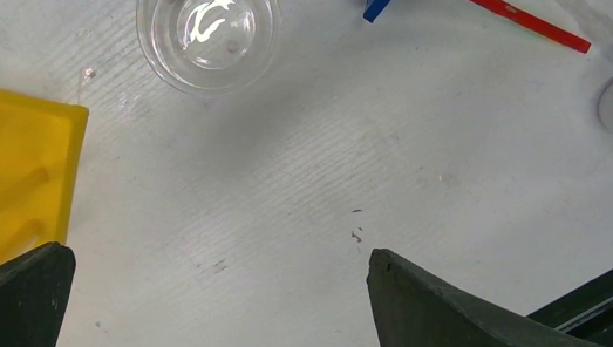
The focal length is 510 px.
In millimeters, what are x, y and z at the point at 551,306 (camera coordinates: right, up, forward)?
(153, -85, 339)

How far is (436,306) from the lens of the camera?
10.1 centimetres

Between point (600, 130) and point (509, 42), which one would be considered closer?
point (509, 42)

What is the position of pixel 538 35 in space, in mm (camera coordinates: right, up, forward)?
(122, 73, 292)

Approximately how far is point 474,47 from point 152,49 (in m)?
0.171

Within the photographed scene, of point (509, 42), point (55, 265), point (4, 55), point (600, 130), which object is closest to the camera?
point (55, 265)

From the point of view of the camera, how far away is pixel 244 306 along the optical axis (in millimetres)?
309

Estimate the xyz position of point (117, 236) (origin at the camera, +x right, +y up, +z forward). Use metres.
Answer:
(-0.111, -0.037, 0.286)

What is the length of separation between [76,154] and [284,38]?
0.130m

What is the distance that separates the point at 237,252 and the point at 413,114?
0.127m

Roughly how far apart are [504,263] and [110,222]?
23.9cm

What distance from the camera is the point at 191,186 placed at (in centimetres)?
28.5

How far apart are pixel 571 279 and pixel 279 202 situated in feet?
0.622

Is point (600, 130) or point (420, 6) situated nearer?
point (420, 6)

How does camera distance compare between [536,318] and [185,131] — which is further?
[536,318]

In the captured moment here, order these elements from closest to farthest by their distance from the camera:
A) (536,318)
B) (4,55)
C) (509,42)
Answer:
1. (4,55)
2. (509,42)
3. (536,318)

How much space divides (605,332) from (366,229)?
0.576 feet

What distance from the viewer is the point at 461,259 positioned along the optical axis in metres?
0.321

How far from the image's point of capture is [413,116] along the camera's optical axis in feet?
0.963

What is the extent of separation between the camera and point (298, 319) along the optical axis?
1.039 feet

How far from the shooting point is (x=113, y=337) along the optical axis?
0.992 ft

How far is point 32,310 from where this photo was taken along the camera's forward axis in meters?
0.112

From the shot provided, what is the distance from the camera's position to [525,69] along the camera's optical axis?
29.6 cm
